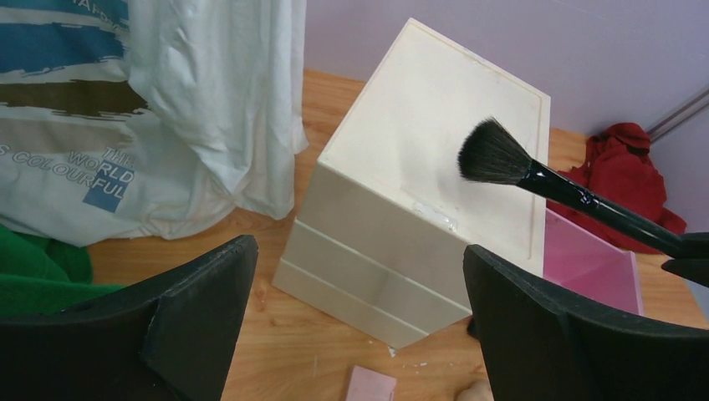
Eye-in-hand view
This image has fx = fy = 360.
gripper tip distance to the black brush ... 11cm
